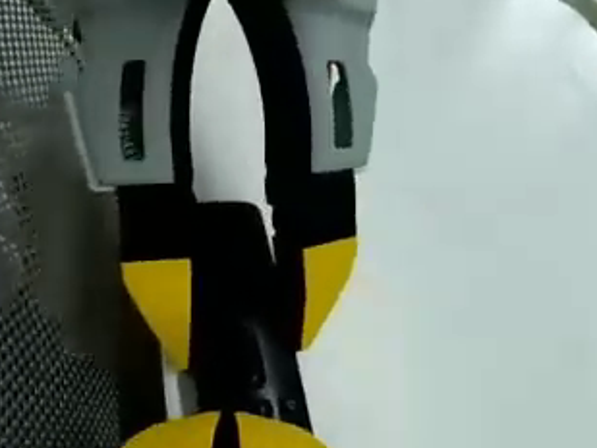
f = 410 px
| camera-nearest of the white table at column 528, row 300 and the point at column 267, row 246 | The point at column 267, row 246 |
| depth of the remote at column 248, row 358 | 0.13 m |
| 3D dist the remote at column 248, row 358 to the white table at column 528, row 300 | 0.18 m |
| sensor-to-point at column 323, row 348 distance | 0.16 m |
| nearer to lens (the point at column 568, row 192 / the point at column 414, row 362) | The point at column 414, row 362 |
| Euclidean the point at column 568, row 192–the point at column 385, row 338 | 0.24 m |
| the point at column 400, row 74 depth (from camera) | 0.29 m |
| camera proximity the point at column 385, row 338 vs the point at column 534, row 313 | The point at column 385, row 338 |
